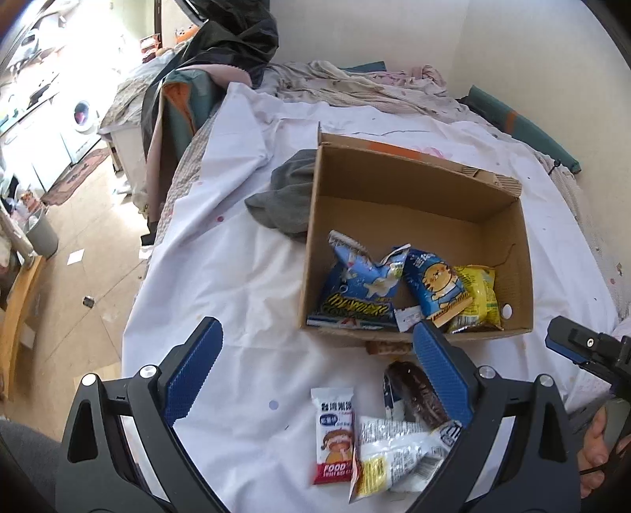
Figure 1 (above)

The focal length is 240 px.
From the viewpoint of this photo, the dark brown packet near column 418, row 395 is 7 inches away.
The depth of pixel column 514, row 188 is 10 inches.
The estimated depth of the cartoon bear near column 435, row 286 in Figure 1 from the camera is 10 inches.
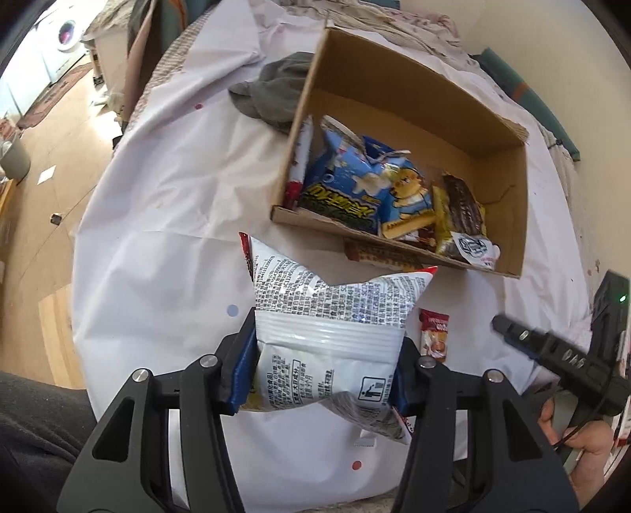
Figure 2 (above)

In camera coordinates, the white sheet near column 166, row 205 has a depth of 8 inches.
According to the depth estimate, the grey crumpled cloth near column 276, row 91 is 10 inches from the camera.
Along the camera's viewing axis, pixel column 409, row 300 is 3 inches out.
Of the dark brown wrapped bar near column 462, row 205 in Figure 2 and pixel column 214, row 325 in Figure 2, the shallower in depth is pixel column 214, row 325 in Figure 2.
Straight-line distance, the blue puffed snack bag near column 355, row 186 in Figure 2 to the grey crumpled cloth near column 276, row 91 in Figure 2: 7 inches.
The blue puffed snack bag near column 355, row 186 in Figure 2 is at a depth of 8 inches.
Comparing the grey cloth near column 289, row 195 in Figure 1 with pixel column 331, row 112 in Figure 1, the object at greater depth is pixel column 331, row 112 in Figure 1.
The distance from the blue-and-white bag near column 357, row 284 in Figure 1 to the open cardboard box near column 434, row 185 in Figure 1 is 6 inches.
